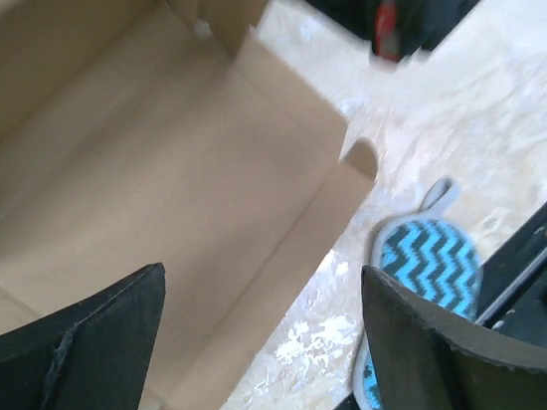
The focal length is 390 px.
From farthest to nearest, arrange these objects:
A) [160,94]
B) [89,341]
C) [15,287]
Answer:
1. [160,94]
2. [15,287]
3. [89,341]

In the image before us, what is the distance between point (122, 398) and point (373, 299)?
81 mm

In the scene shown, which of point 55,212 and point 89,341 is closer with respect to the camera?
point 89,341

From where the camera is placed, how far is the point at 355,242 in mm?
273

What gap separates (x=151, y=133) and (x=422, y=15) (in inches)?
7.07

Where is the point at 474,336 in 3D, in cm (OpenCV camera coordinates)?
(4.3, 2.8, 8.0)

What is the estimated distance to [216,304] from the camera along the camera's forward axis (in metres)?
0.242

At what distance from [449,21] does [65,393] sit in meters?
0.147

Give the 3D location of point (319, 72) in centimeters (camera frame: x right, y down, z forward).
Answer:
(3.4, -9.7, 28.2)

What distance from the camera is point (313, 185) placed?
270mm

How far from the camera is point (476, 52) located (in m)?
0.324

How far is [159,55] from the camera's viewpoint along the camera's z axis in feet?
0.829

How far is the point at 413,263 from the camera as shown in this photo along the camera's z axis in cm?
26.1

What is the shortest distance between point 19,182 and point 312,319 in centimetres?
19.6

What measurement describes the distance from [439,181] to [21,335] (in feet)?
0.933

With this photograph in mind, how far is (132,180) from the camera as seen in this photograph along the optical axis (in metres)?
0.238

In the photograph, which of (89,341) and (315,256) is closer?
(89,341)

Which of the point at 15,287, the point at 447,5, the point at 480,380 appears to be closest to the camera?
the point at 480,380

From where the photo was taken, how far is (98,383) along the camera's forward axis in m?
0.095

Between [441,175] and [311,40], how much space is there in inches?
5.61

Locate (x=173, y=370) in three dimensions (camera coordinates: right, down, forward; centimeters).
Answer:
(-6.0, 9.9, 23.0)

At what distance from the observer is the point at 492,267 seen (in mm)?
301

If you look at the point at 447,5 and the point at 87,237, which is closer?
the point at 447,5
